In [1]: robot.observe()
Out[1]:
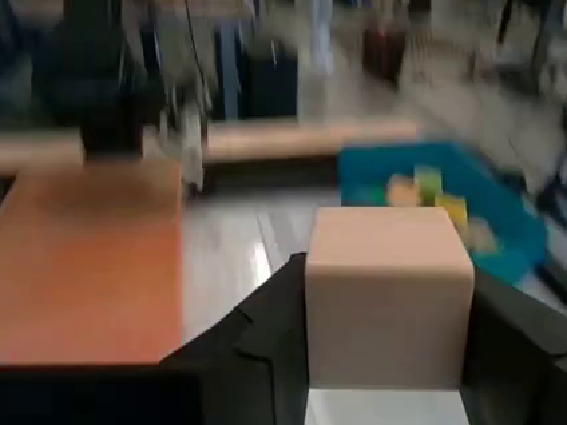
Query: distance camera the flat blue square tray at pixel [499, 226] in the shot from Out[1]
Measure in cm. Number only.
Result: 35.9
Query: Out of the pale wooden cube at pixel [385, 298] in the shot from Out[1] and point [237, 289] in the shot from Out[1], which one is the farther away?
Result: point [237, 289] in the shot from Out[1]
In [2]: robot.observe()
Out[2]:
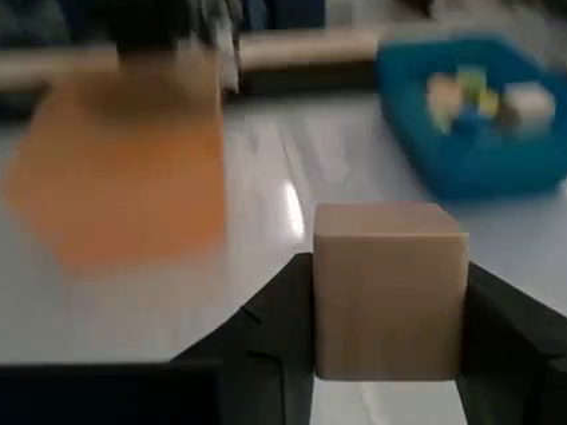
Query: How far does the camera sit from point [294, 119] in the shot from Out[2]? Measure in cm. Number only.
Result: 42.5
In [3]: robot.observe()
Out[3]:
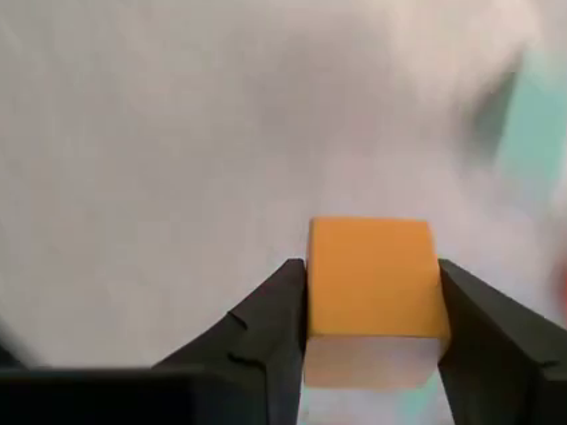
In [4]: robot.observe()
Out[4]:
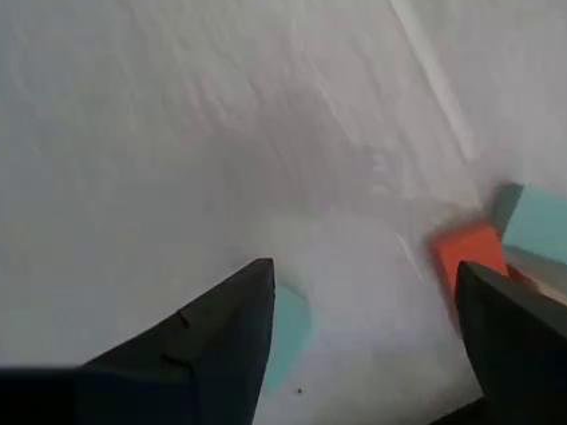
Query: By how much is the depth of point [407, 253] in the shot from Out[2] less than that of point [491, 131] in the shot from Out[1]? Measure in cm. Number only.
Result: 253.6
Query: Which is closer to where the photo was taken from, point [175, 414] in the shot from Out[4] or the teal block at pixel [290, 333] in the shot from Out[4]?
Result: point [175, 414] in the shot from Out[4]
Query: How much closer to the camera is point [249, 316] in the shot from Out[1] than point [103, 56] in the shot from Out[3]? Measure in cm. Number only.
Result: 13.5
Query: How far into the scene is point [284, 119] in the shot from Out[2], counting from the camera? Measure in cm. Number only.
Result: 42.6
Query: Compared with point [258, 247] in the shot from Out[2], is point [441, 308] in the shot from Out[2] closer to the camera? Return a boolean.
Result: true
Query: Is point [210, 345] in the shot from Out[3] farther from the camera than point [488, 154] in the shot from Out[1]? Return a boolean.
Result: false
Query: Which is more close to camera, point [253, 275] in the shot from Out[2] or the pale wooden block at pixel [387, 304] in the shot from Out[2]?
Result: pale wooden block at pixel [387, 304] in the shot from Out[2]
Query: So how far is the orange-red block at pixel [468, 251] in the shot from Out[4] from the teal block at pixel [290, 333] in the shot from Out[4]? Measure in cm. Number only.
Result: 9.9
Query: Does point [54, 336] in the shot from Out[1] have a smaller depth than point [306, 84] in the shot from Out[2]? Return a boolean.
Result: true
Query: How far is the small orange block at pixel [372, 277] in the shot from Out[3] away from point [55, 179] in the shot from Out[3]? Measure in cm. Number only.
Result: 20.0
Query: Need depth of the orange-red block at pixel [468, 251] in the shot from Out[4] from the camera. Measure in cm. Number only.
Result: 20.4
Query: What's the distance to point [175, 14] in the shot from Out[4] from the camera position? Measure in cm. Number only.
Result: 20.1
